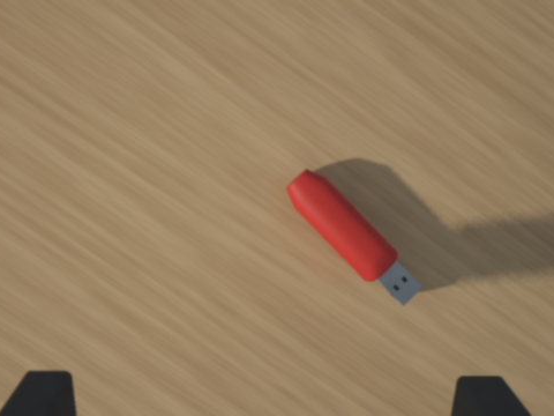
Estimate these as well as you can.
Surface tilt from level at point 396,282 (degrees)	0 deg
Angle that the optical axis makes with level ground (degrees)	82 deg
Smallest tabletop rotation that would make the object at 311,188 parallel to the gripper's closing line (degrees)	45 deg
